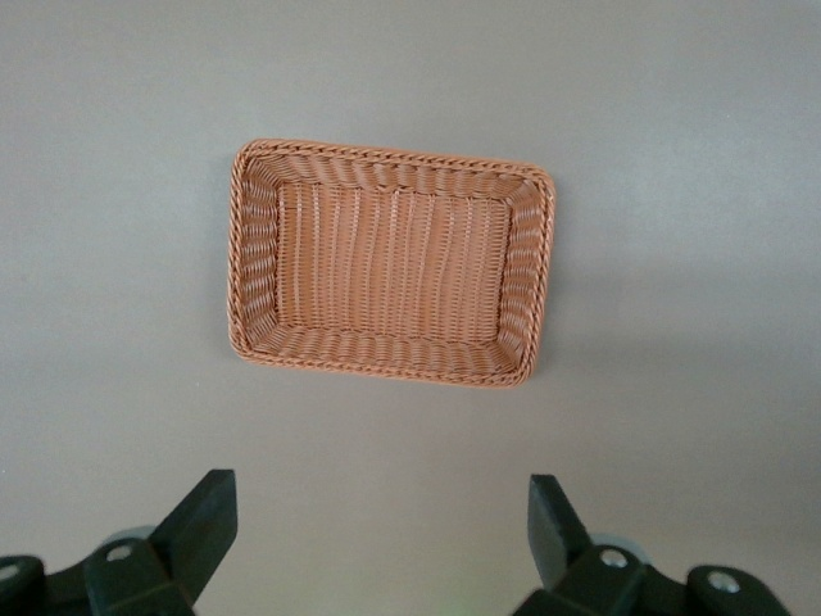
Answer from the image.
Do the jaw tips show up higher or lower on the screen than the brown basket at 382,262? lower
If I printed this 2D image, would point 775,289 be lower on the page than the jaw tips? no
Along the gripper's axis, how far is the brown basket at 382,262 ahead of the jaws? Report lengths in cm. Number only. 44
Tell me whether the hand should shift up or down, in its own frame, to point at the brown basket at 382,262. up
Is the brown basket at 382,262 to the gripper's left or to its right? left
